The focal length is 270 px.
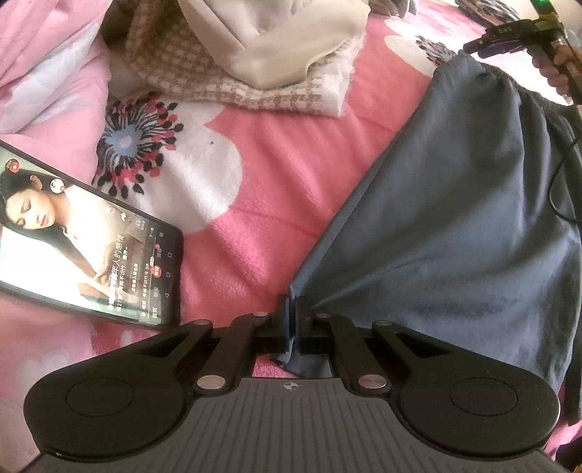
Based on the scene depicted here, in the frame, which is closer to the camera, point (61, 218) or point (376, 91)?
point (61, 218)

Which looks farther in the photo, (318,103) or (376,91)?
(376,91)

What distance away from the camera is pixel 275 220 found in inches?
6.90

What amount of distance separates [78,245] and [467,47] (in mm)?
486

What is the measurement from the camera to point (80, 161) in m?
0.136

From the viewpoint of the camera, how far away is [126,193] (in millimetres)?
172

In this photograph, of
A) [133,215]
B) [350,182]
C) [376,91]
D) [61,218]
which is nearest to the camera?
[61,218]

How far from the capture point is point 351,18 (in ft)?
0.775

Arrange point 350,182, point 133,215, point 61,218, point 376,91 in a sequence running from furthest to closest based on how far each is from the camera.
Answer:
point 376,91, point 350,182, point 133,215, point 61,218

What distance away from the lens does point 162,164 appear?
187mm

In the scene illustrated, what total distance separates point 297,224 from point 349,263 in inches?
1.63

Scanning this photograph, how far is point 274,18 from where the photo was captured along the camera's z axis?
0.546ft

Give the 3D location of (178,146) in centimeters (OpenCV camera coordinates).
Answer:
(-8.9, -7.5, 19.5)

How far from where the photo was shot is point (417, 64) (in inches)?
10.91

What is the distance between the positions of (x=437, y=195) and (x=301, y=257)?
110 mm

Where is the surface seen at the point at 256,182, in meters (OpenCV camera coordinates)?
(-0.024, -0.040, 0.185)

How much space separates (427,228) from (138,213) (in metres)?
0.186

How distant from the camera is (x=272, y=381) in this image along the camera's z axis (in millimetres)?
63

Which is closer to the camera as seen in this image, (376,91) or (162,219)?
(162,219)

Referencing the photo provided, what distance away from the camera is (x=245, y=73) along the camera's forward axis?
0.648 ft

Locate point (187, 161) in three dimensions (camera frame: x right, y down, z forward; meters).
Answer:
(-0.078, -0.060, 0.189)

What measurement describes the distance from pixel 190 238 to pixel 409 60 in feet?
1.118

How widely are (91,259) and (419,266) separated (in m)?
0.189
